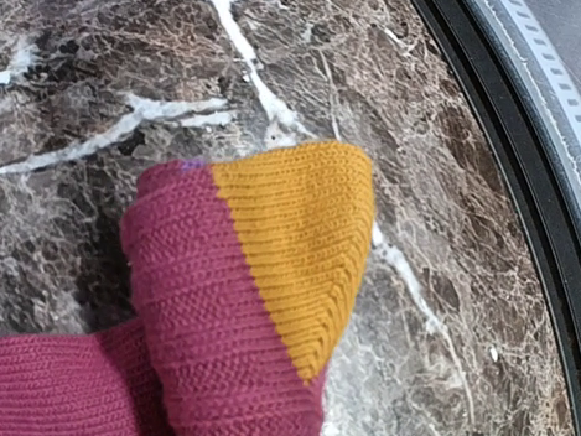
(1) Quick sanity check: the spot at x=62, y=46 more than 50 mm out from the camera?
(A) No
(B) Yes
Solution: (B)
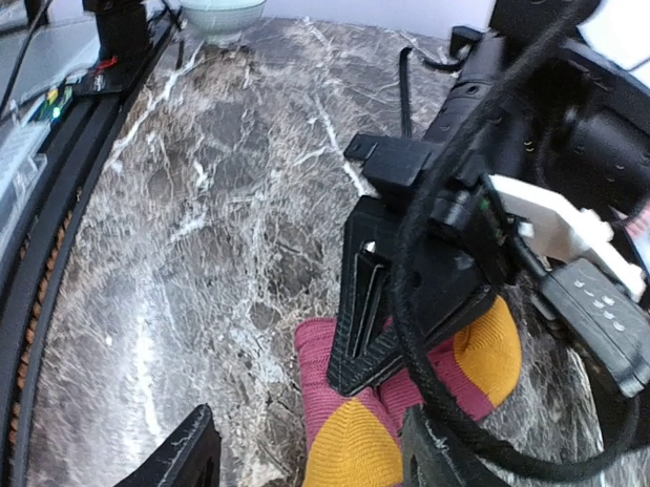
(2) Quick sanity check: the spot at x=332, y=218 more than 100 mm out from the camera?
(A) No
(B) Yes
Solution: (B)
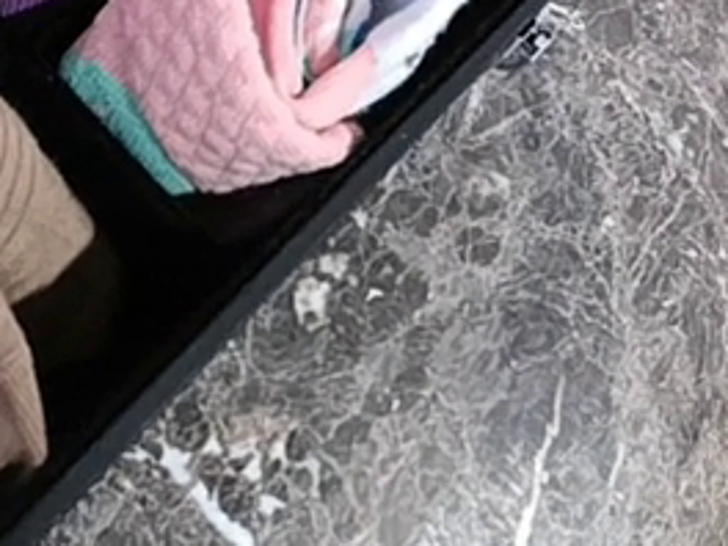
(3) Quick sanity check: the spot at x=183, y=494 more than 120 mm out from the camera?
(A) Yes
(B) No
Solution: (A)
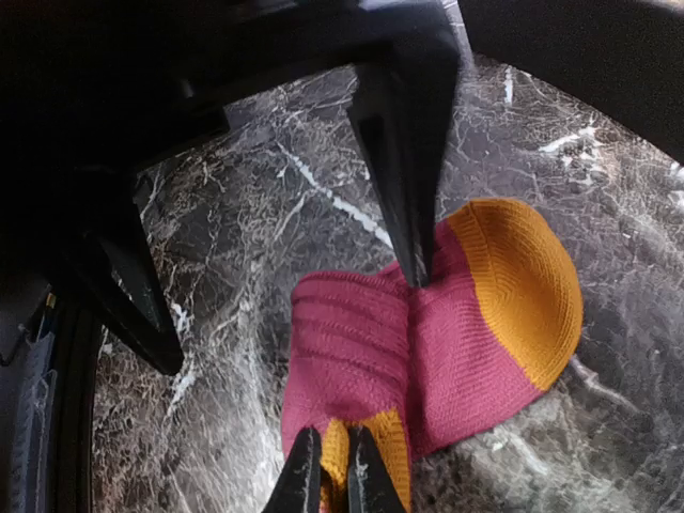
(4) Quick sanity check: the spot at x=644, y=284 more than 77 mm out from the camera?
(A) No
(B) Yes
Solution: (B)
